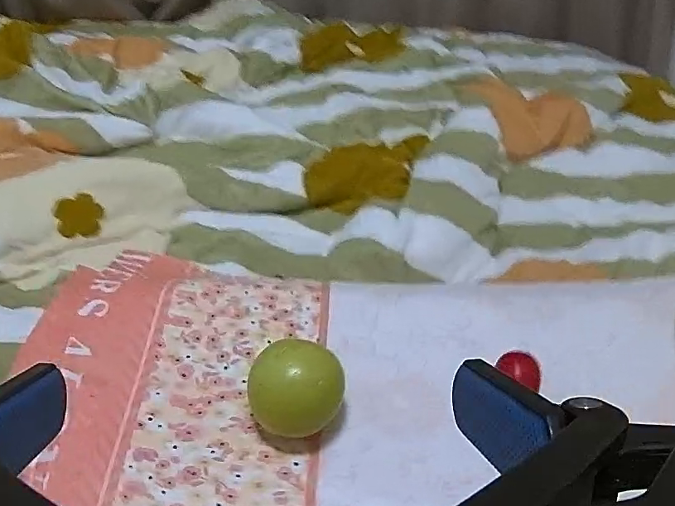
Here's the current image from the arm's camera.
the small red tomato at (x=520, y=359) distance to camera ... 34.8 cm.
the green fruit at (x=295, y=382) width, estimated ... 5.2 cm.
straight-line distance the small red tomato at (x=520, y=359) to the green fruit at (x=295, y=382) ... 14.1 cm.
